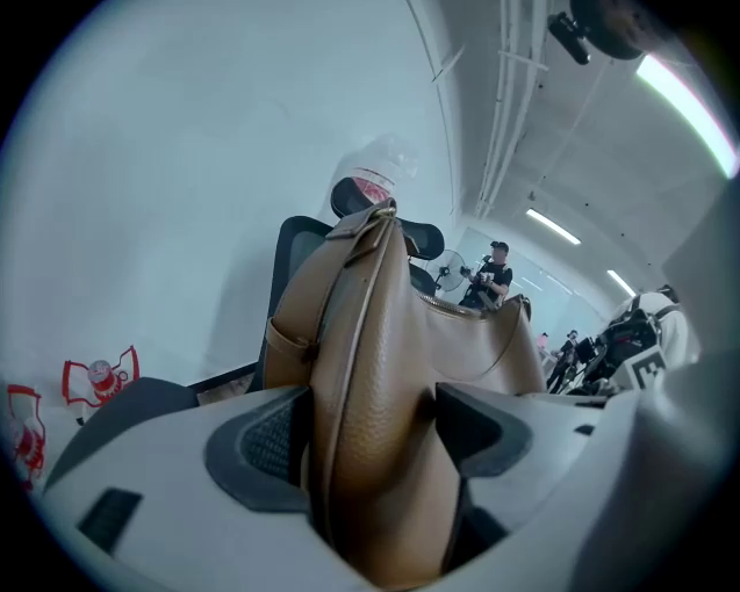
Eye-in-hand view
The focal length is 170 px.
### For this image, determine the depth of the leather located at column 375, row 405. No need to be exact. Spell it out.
sixty-four millimetres

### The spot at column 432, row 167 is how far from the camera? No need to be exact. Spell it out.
one thousand four hundred seven millimetres

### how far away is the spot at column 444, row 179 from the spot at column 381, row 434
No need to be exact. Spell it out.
two thousand four hundred forty-three millimetres

